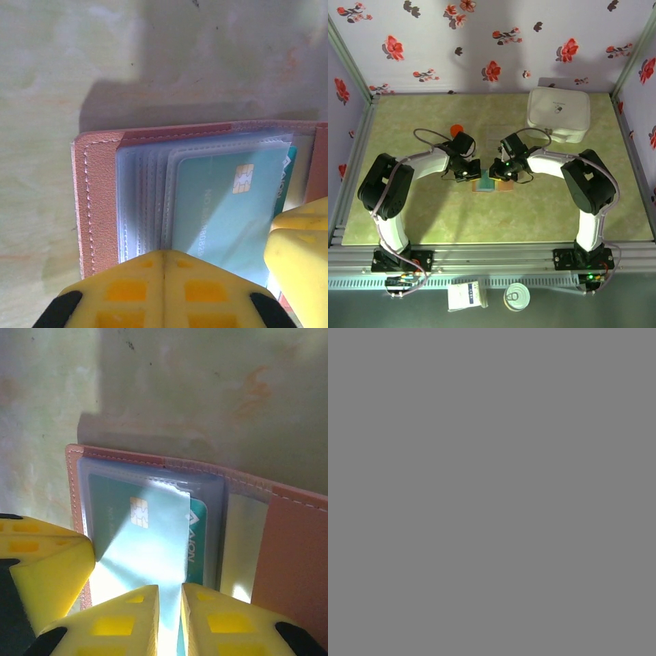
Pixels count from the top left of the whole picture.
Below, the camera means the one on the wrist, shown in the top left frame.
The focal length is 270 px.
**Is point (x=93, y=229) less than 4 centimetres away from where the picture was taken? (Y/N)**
N

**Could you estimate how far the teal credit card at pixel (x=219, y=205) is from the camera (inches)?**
That's 3.8 inches.

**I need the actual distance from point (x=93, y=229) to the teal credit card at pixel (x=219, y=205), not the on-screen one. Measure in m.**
The distance is about 0.044 metres.

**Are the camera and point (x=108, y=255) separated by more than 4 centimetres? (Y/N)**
Y

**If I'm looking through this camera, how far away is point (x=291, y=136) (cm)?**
Around 10.6 centimetres.

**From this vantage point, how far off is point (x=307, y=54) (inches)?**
4.4 inches from the camera.

